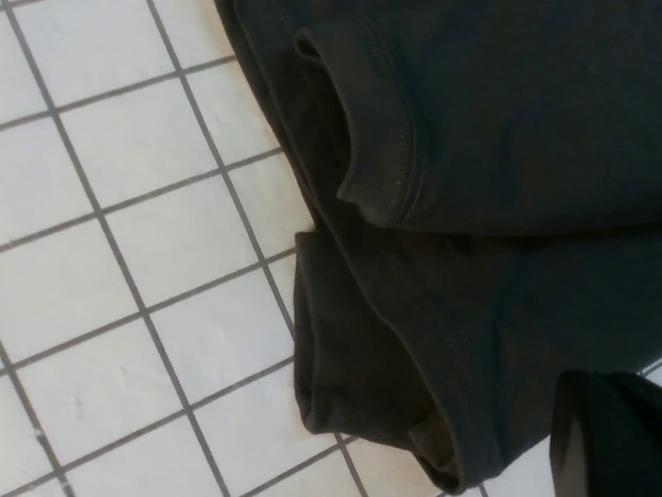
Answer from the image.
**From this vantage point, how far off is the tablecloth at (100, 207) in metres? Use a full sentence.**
Measured from the camera, the tablecloth at (100, 207) is 0.231 meters away.

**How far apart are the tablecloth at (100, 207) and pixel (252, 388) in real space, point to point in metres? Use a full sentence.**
In the real scene, the tablecloth at (100, 207) and pixel (252, 388) are separated by 0.088 meters, point to point.

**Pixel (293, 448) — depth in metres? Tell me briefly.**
Pixel (293, 448) is at a depth of 0.246 meters.

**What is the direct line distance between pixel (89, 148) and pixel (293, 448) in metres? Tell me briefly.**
As the crow flies, pixel (89, 148) to pixel (293, 448) is 0.136 meters.

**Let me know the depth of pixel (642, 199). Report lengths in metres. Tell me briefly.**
In camera coordinates, pixel (642, 199) has a depth of 0.234 meters.

